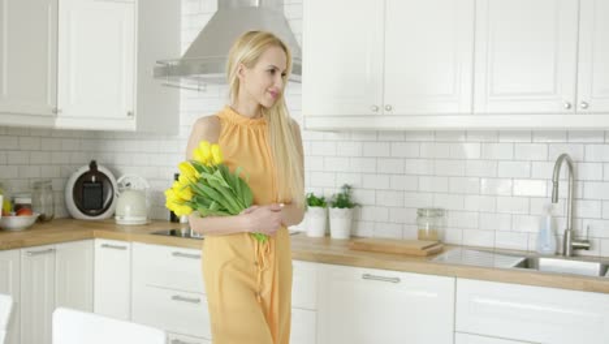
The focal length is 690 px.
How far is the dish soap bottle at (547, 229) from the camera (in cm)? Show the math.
Opposite edges: (546, 204), (546, 254)
True size ~ 22.4 cm
Size in the image = 254 - 204 = 50 px
Distance from the camera = focal length * true size / size in the image = 690 * 22.4 / 50 = 309.1 cm
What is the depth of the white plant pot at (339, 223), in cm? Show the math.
Opposite edges: (340, 208), (340, 239)
True size ~ 15.8 cm
Size in the image = 239 - 208 = 31 px
Distance from the camera = focal length * true size / size in the image = 690 * 15.8 / 31 = 351.7 cm
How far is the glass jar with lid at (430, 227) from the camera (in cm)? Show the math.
Opposite edges: (430, 207), (430, 240)
True size ~ 15.9 cm
Size in the image = 240 - 207 = 33 px
Distance from the camera = focal length * true size / size in the image = 690 * 15.9 / 33 = 332.5 cm
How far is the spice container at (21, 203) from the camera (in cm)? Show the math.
Opposite edges: (12, 202), (32, 202)
True size ~ 10.7 cm
Size in the image = 32 - 12 = 20 px
Distance from the camera = focal length * true size / size in the image = 690 * 10.7 / 20 = 369.1 cm
